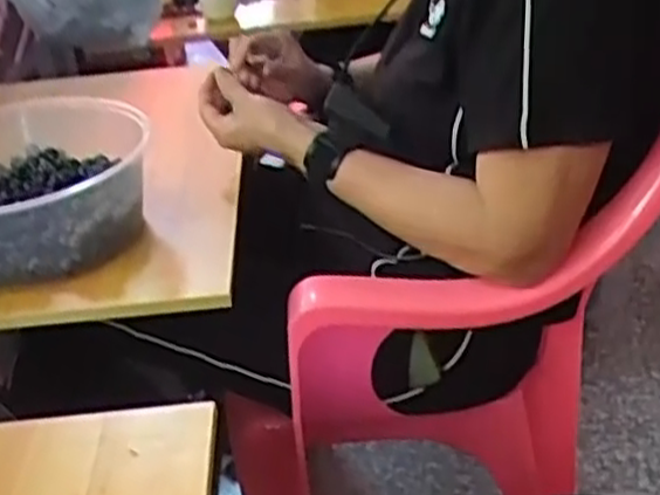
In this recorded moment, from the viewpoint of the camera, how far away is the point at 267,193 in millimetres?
936

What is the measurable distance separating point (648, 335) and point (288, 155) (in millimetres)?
849

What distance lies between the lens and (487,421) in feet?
3.043

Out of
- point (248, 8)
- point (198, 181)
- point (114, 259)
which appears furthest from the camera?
point (248, 8)

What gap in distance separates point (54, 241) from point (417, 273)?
1.071ft

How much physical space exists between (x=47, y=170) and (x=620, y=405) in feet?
2.933

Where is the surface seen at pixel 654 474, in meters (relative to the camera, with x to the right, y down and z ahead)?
(0.437, 0.306, 1.171)

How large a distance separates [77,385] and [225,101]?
0.342 metres

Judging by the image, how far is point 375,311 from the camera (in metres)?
0.754

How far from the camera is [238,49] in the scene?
91.2cm

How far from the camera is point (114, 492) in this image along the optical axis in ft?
1.753

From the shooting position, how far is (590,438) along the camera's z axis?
4.095 feet

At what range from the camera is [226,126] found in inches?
34.43

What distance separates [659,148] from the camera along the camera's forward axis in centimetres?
71.6

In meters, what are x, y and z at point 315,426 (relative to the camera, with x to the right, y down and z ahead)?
(-0.014, 0.176, 0.857)

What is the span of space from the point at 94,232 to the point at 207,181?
0.488 feet

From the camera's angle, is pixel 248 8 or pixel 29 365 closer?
pixel 29 365

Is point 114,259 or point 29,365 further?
point 29,365

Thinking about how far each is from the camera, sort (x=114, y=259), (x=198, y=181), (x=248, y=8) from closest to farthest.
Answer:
(x=114, y=259)
(x=198, y=181)
(x=248, y=8)

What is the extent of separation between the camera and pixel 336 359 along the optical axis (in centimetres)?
79.3

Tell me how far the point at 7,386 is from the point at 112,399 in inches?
4.48

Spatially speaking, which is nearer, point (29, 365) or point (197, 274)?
point (197, 274)

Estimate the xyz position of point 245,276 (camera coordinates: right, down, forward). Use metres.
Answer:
(-0.101, 0.035, 1.037)
